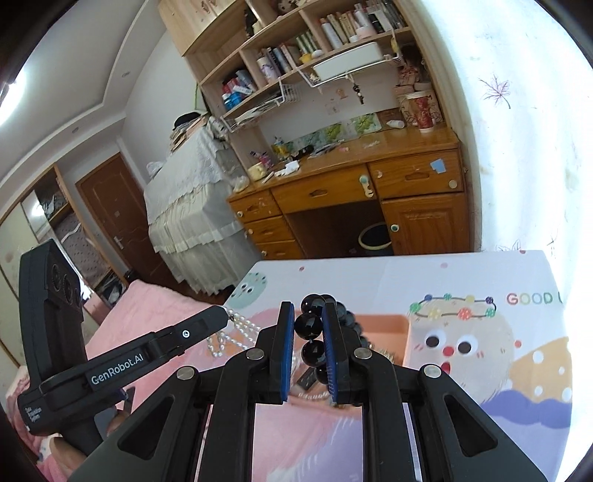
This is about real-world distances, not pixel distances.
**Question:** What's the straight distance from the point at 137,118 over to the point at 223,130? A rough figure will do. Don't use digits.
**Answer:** One hundred ninety-three centimetres.

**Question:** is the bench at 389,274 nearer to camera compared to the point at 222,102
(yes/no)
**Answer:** Yes.

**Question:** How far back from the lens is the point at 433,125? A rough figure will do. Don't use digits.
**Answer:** Seventy-two centimetres.

